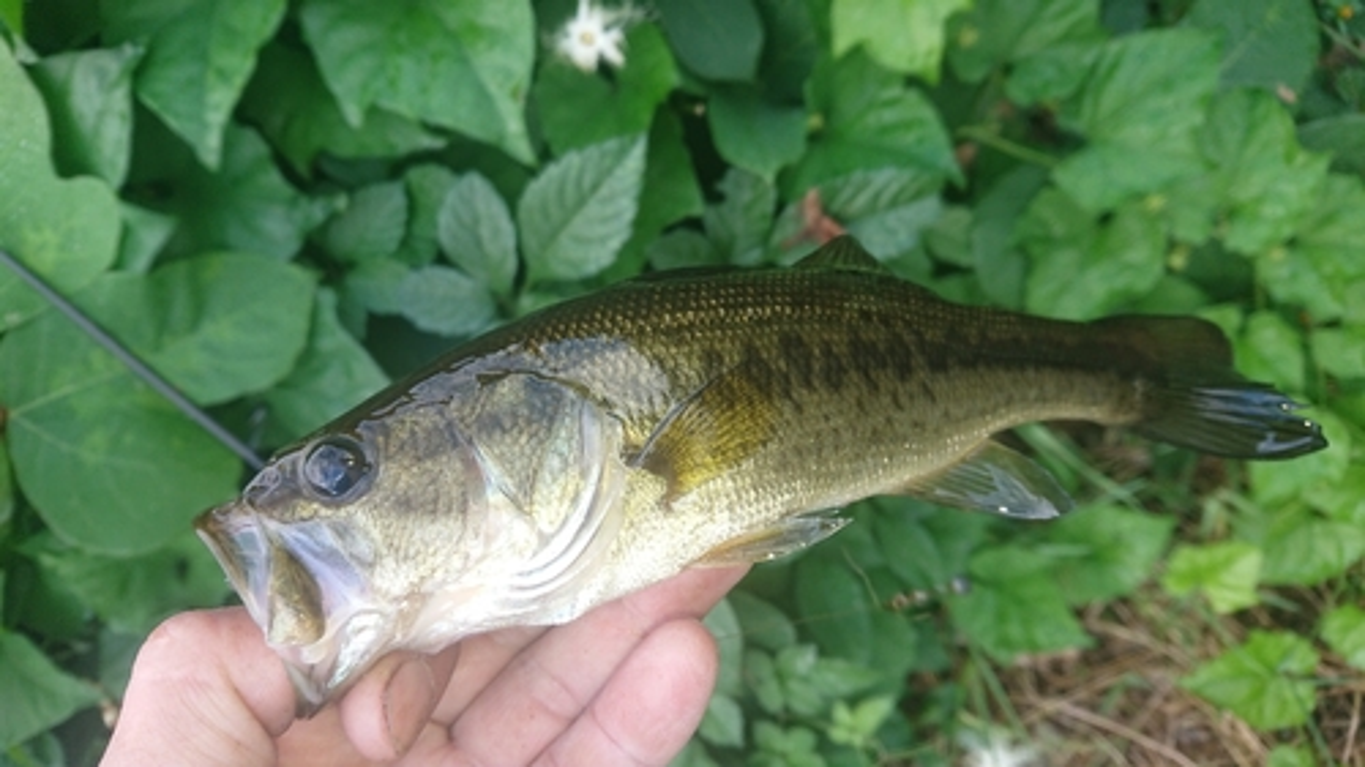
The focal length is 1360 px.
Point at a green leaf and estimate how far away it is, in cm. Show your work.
Location: (211, 320)
Opposite edges: (91, 312), (307, 328)
Size in the image = √((307 - 91)² + (328 - 312)²) = 217 px
Physical size ≈ 6.0 cm
Distance from the camera = focal length · physical size / size in the image = 1360 · 6.0 / 217 = 37.6 cm
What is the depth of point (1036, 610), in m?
0.451
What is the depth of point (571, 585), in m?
0.315
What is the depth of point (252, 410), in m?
0.404
